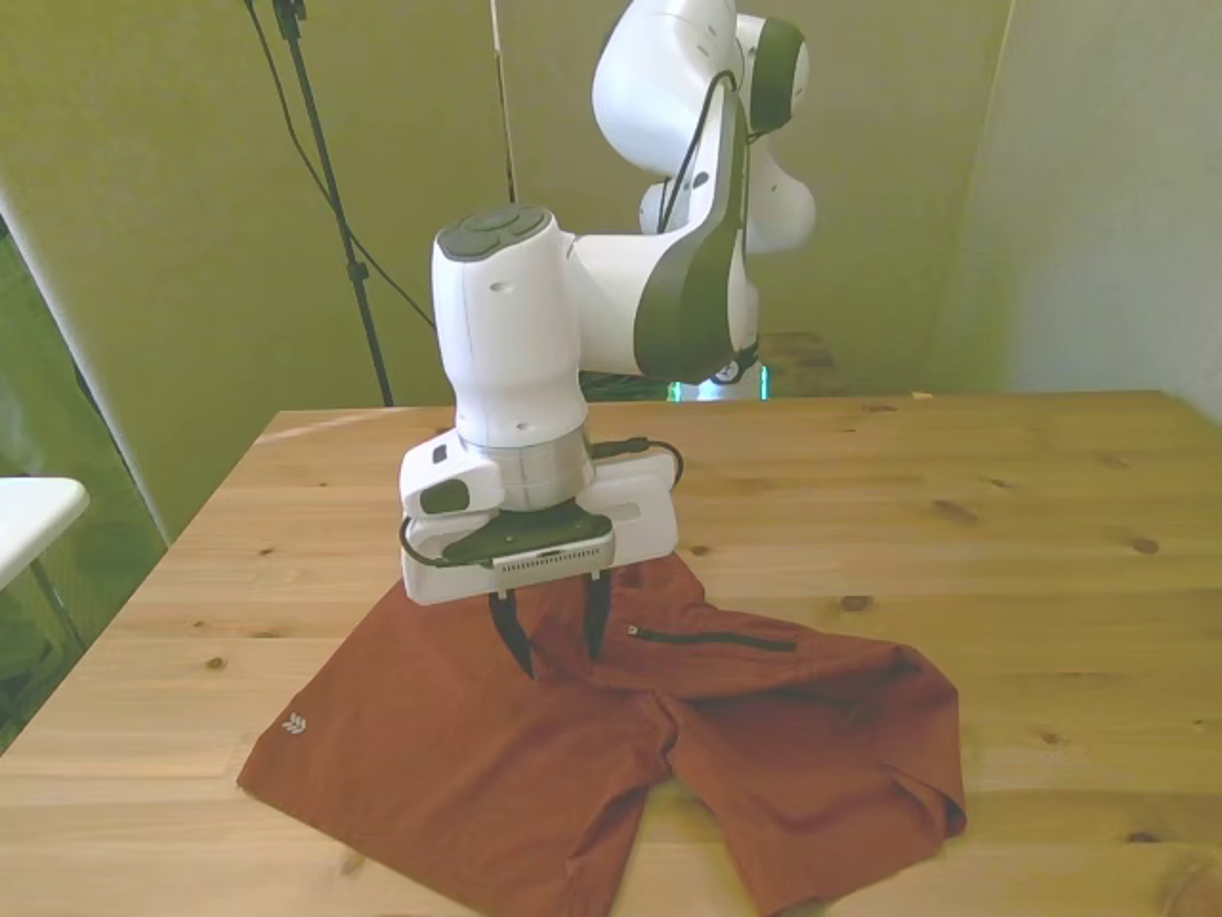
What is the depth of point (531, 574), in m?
0.532
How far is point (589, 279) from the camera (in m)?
0.481
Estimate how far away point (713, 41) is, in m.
0.612
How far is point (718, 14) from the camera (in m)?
0.625
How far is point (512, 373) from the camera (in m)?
0.432
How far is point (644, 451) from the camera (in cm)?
52.2
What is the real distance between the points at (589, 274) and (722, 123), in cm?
17.1
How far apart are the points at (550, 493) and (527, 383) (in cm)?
7.8
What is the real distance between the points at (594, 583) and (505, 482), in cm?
13.1
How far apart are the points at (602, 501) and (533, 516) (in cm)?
5.1
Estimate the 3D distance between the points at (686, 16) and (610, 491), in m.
0.397
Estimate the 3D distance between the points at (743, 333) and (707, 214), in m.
0.085
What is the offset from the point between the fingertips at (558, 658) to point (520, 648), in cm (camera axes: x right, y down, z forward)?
-2.7, -1.5, -2.7
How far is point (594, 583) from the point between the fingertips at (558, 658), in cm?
8.4
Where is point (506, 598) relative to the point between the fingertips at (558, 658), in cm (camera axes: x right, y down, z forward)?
-3.4, -5.8, -5.2
